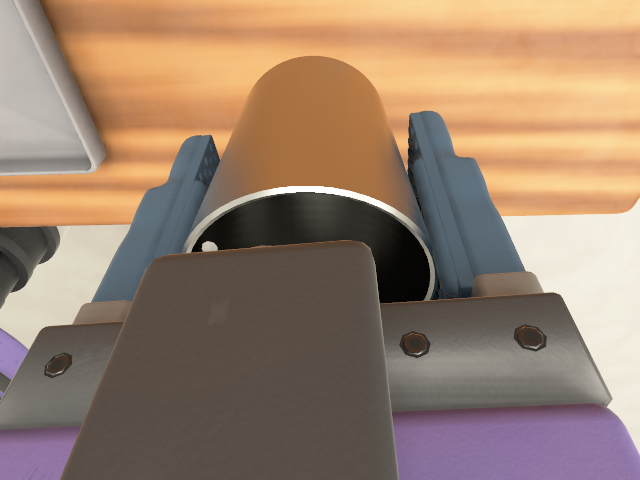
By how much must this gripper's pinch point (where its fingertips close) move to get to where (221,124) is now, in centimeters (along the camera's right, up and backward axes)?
(-7.6, 6.2, -18.5)

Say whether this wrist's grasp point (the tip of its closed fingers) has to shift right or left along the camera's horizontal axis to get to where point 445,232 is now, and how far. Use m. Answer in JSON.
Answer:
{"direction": "right", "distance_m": 0.032}

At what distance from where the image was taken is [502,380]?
0.063m

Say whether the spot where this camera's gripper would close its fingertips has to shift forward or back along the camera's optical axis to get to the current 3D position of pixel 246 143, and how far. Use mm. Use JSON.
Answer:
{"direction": "back", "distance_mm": 43}

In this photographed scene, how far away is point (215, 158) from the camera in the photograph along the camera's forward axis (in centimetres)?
14.9

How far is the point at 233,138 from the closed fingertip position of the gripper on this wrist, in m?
0.038

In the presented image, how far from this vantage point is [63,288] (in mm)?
1733

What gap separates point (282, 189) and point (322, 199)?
0.301 feet

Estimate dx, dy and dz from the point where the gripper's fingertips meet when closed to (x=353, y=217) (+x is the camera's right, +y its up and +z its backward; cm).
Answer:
(1.5, -2.1, -1.1)

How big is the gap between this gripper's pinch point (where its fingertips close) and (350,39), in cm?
17.7

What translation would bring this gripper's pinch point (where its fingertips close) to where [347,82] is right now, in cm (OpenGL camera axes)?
(1.1, 2.1, 1.7)

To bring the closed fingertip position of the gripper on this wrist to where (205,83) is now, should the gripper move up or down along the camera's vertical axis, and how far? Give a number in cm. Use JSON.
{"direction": "up", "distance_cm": 8.6}

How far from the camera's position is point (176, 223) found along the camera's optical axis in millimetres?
115

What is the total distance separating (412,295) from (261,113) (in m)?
0.068

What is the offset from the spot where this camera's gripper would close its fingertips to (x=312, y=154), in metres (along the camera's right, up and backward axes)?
(0.001, -0.010, 0.057)

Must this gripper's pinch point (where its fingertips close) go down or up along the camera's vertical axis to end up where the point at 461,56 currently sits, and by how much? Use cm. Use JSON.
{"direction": "up", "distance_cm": 9.9}

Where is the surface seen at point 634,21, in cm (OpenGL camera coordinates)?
(20.8, 14.5, -28.4)

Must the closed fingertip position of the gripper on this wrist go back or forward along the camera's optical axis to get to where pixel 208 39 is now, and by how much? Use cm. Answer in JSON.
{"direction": "forward", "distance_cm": 14.0}

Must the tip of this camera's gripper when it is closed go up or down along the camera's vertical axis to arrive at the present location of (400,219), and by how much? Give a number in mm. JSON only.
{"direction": "down", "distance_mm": 25}

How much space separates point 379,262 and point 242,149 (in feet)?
0.197
